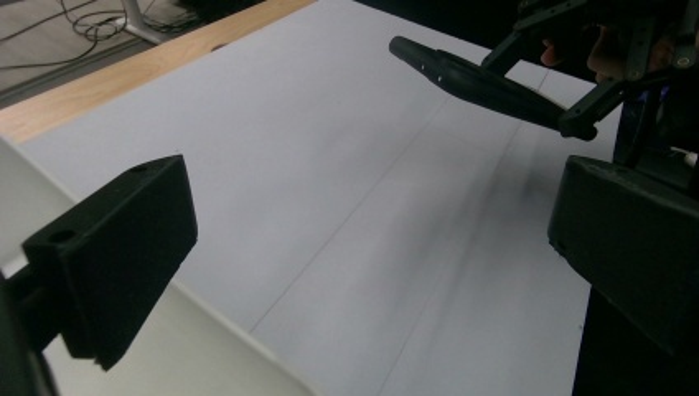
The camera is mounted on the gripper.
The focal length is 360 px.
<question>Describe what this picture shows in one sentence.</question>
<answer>Two black gripper fingers are spread apart over a pale grey tabletop, with part of another black robot arm at the upper right, a white object at the lower left and cables on the floor in the background.</answer>
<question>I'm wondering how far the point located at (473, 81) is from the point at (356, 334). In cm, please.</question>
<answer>17.9</answer>
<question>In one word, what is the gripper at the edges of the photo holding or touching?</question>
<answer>Nothing</answer>
